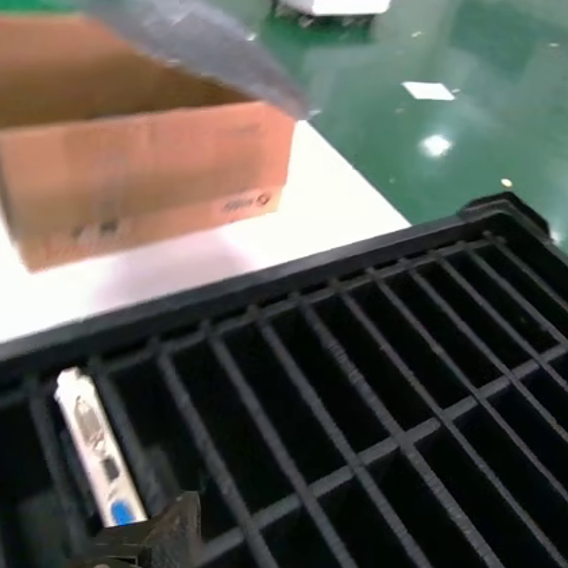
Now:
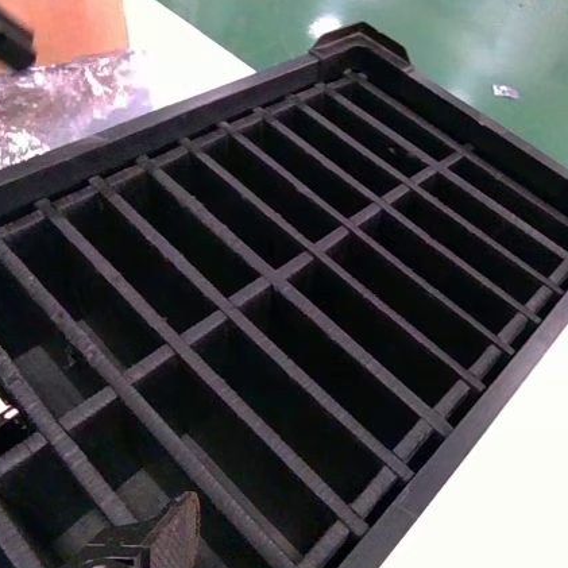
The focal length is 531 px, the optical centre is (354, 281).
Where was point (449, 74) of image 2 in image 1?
[556, 210]
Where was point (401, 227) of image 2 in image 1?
[528, 406]
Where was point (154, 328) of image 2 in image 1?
[285, 473]
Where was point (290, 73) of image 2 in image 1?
[439, 231]
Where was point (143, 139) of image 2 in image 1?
[301, 277]
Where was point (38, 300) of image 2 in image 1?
[188, 422]
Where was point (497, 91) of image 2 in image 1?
out of view
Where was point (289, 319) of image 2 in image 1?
[410, 485]
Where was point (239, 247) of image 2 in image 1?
[373, 402]
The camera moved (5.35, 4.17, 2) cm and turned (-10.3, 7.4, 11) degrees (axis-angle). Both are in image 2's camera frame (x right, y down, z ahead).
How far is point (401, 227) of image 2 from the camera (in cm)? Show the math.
In image 1: (528, 406)
Lens distortion: small
Corrected for the turn = (528, 406) rotated by (10.3, -7.4, -11) degrees = (463, 279)
Parallax in x = 463 - 401 = 62 px
Pixels from centre = 463 - 354 = 109 px
Depth = (focal length · move right - pixels from centre · move ahead) / parallax = (531 · 5.35 - 109 · 2) / 62 = (2840.85 - 218) / 62 = 2622.85 / 62 = 42.3 cm
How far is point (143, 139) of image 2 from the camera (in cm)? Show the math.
In image 1: (301, 277)
Lens distortion: small
Corrected for the turn = (301, 277) rotated by (10.3, -7.4, -11) degrees = (220, 197)
Parallax in x = 220 - 143 = 77 px
Pixels from centre = 220 - 354 = -134 px
Depth = (focal length · move right - pixels from centre · move ahead) / parallax = (531 · 5.35 - (-134) · 2) / 77 = (2840.85 - (-268)) / 77 = 3108.85 / 77 = 40.4 cm
